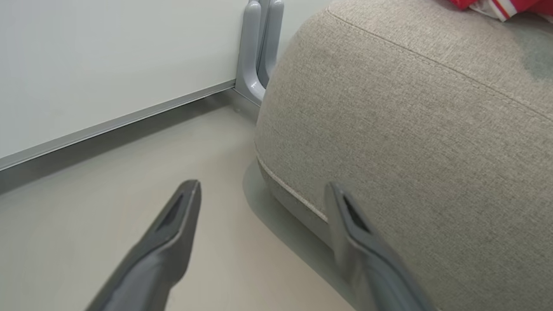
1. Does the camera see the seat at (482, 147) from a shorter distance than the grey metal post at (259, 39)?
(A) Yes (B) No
A
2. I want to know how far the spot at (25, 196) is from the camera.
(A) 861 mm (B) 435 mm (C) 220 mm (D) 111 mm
B
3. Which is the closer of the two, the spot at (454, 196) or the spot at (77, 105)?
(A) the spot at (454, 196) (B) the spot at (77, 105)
A
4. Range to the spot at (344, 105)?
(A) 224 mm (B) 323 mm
B
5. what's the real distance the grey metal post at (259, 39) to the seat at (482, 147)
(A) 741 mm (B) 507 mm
B
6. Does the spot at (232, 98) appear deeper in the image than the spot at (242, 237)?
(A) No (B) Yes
B
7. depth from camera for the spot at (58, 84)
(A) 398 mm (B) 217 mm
A
